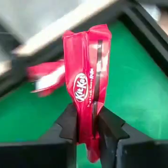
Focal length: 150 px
In the wrist camera image, the vertical offset of the red candy near (88,88) from the gripper's pointing line is 24 millimeters up.
